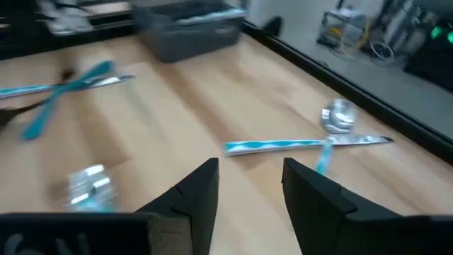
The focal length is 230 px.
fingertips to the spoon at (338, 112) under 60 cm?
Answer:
Yes.
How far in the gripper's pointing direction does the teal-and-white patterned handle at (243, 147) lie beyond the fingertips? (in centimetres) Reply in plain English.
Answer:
It's 14.3 cm.
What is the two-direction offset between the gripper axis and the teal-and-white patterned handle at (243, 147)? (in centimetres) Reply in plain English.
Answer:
Move the gripper 0.4 cm right and 5.8 cm down.
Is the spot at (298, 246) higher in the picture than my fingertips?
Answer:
No.
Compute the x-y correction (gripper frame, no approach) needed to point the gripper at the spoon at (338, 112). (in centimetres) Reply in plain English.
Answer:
In the tool frame, pointing the fingers straight at the spoon at (338, 112) calls for a shift of 13.6 cm right and 3.4 cm down.
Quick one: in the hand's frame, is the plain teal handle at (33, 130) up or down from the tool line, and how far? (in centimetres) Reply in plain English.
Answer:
In the gripper's own frame, the vertical correction needed to align with the plain teal handle at (33, 130) is 4.1 cm down.
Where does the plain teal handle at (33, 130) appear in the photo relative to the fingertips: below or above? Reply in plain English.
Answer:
The plain teal handle at (33, 130) appears above the fingertips in the photo.
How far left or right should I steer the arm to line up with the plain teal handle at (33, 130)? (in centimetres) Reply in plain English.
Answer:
About 24.1 cm left, I think.
